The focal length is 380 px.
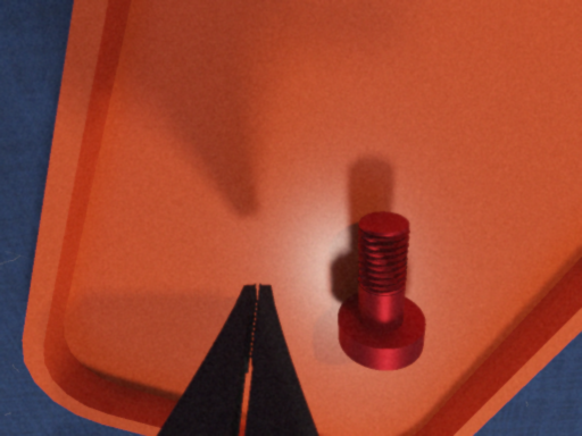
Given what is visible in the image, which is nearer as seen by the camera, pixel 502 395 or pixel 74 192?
pixel 74 192

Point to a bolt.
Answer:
(382,299)

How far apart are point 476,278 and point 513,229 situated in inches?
0.90

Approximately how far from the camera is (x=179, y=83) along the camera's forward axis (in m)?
0.11

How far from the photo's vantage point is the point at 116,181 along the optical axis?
0.13 m

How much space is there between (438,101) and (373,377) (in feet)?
0.40

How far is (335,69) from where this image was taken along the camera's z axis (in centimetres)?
11.1

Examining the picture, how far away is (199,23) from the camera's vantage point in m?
0.10

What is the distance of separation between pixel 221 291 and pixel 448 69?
0.11 metres

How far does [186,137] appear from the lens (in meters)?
0.12

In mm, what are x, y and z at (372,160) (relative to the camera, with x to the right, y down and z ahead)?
(27, -19, 123)

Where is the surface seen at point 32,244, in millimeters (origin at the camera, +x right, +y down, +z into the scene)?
(-97, 10, 141)

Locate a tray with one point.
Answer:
(282,185)

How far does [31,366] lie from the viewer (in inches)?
5.76

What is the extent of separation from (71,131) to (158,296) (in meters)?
0.07

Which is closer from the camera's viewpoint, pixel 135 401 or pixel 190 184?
pixel 190 184

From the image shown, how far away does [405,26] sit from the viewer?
4.15 inches

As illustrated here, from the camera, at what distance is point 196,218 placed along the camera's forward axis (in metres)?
0.13

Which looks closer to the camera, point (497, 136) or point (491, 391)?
point (497, 136)
